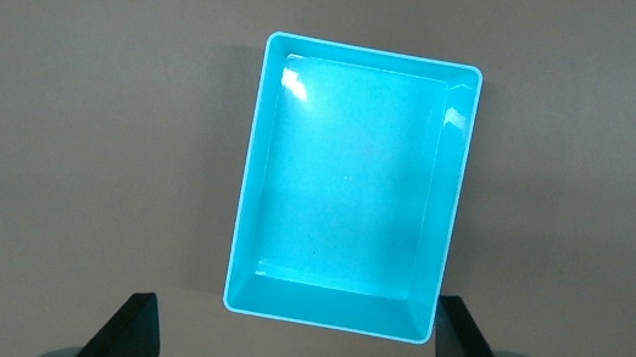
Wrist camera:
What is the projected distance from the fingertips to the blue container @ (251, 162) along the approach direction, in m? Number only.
0.385
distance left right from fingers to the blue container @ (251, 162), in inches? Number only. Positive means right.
-3.0
